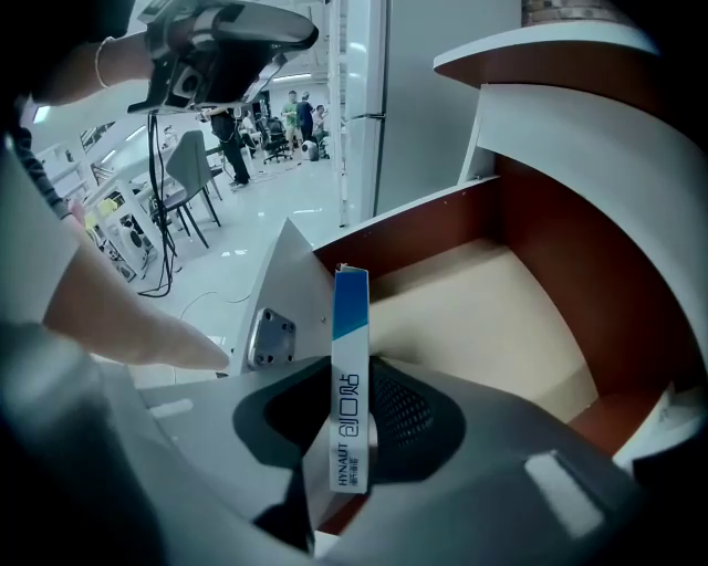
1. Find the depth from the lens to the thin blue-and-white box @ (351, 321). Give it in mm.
approximately 103 mm
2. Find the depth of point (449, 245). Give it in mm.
approximately 224 mm
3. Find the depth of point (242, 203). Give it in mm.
approximately 1555 mm
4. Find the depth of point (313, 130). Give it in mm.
approximately 2794 mm
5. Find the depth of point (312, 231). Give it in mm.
approximately 1176 mm
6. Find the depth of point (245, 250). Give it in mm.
approximately 1036 mm
